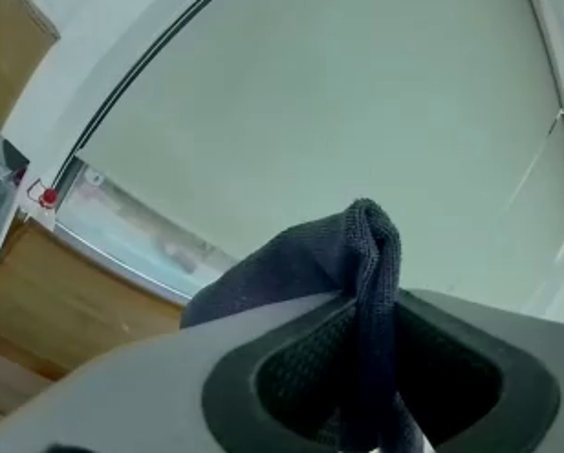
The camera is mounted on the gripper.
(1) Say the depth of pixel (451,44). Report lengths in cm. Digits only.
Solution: 78.0
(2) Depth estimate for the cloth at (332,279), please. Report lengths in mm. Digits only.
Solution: 109
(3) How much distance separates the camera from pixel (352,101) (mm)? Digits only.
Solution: 800
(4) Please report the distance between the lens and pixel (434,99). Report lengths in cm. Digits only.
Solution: 87.3
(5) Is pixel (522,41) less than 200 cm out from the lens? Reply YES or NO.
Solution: YES.
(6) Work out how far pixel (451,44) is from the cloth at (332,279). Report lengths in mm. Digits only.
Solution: 1163
